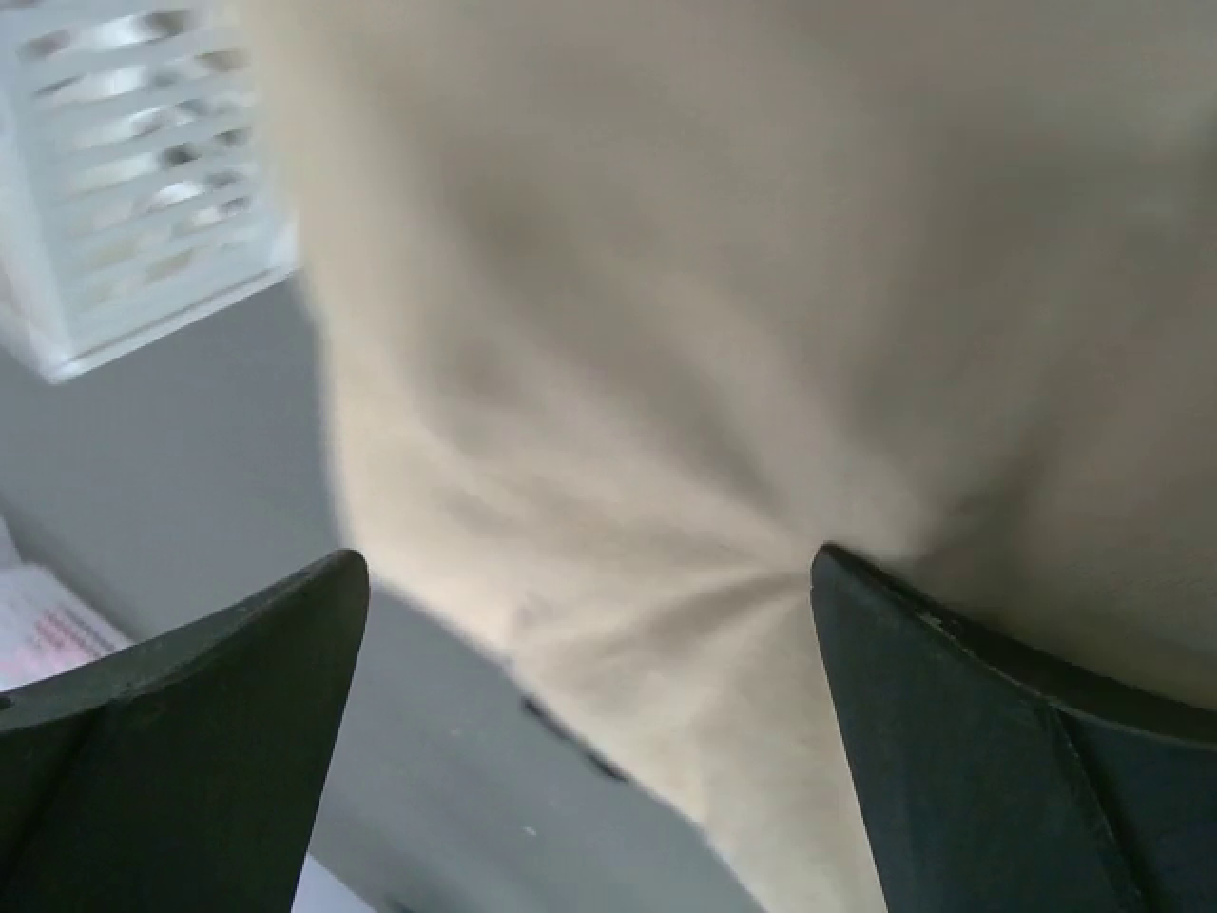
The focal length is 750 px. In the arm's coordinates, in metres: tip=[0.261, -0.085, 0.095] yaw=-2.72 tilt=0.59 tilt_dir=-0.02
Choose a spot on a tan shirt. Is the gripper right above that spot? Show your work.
Tan shirt: at (704, 290)
Spot straight below the gripper: (639, 508)
Gap right in the image ≈ 0.007 m
Gap up in the image ≈ 0.050 m
Image right, in the arm's axes = (cos(yaw), sin(yaw)) = (cos(-2.72), sin(-2.72)) = (-0.912, -0.409)
Image up, in the arm's axes = (-sin(yaw), cos(yaw)) = (0.409, -0.912)
Move = gap right · image right + gap up · image up = 0.007 · (-0.912, -0.409) + 0.050 · (0.409, -0.912) = (0.014, -0.048) m
Target = tip + move = (0.261, -0.085) + (0.014, -0.048) = (0.275, -0.133) m
Distance to move = √(0.014² + (-0.048)²) = 0.050 m
Lined up (within 0.02 m)? 0.050 ≥ 0.02, so no
